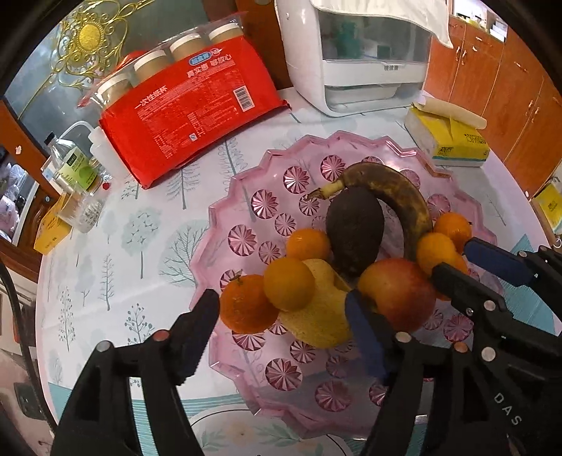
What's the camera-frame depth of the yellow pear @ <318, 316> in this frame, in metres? Around 0.138 m.
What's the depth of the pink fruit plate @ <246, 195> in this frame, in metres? Around 0.202 m.
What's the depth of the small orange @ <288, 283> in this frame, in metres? Around 0.123 m.
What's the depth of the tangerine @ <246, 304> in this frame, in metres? Around 0.133 m.
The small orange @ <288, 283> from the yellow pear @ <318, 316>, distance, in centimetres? ~3.7 cm
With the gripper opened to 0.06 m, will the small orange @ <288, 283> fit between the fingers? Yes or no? yes
